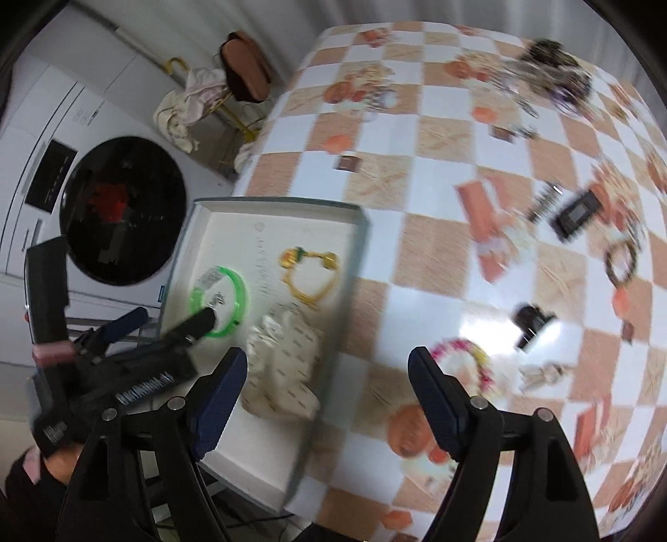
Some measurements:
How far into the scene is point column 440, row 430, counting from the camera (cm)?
7.3 centimetres.
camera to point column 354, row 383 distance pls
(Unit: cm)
20.6 centimetres.
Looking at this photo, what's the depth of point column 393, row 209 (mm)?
222 millimetres.
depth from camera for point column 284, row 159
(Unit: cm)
27.7 centimetres.
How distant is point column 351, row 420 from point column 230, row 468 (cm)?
15.6 centimetres.
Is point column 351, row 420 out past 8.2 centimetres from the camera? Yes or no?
Yes.
